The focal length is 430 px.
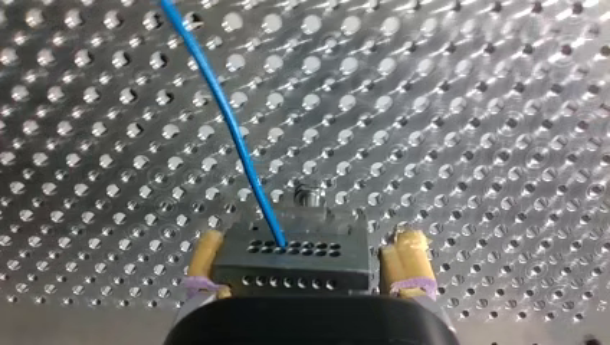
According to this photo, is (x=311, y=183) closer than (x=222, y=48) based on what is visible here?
No

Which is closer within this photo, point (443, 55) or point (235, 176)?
point (443, 55)

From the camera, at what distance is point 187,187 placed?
0.264 m

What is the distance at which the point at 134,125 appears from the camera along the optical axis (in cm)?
24.9

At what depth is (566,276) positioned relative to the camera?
0.289 metres

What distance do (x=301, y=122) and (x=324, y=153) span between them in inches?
0.89

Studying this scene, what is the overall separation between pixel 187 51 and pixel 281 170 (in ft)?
0.272

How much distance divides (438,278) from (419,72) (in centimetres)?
14.0

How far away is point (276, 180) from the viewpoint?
26.1cm

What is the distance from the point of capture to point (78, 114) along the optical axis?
24.7 centimetres

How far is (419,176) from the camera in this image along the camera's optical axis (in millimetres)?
257

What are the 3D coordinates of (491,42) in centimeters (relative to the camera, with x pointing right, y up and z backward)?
(9.4, 7.3, -22.2)

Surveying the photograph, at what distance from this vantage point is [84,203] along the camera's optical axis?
271mm

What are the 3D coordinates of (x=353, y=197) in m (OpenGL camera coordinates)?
(0.028, -0.008, -0.264)

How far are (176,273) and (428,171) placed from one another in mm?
178

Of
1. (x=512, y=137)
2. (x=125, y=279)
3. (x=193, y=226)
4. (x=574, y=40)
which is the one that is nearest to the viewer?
(x=574, y=40)

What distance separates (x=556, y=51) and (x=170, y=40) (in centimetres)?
19.9

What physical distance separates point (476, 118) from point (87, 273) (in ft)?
0.880

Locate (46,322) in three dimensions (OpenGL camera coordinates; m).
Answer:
(-0.190, -0.101, -0.318)

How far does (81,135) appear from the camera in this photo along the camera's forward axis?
25.1cm

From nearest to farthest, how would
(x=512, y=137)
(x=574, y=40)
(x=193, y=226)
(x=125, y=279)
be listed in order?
(x=574, y=40) < (x=512, y=137) < (x=193, y=226) < (x=125, y=279)

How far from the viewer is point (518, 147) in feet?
0.812

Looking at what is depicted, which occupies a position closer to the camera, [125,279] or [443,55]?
[443,55]
